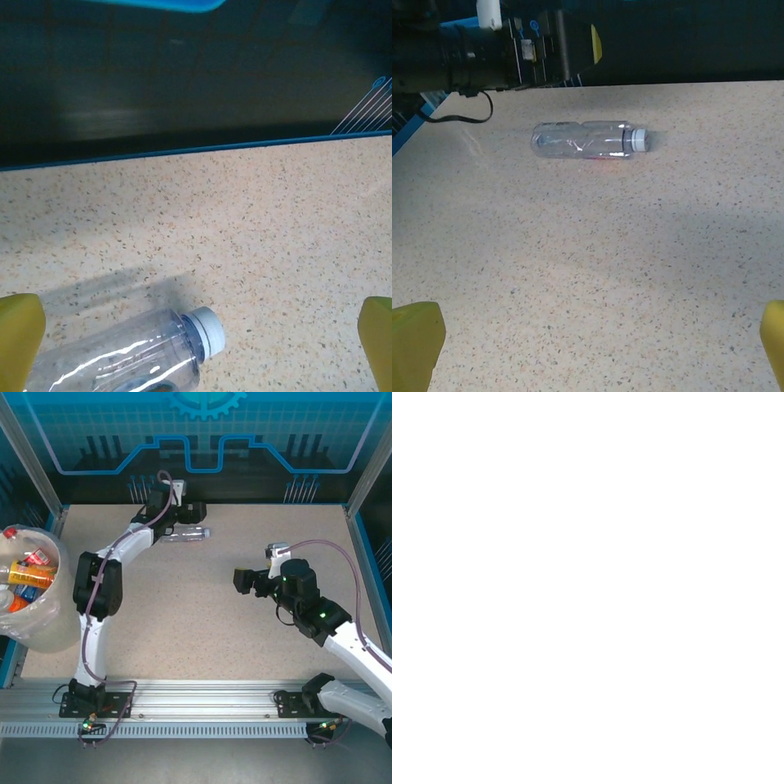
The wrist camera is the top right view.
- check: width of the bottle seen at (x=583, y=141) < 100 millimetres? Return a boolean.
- True
